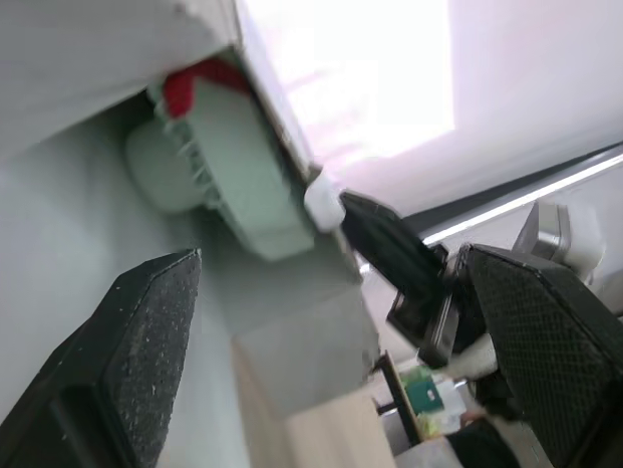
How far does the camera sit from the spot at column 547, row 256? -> Around 0.165 meters.
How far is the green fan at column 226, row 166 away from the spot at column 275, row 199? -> Around 0.023 meters.
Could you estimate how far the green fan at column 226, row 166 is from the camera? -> Around 0.140 meters.
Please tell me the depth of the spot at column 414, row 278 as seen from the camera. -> Around 0.202 meters.
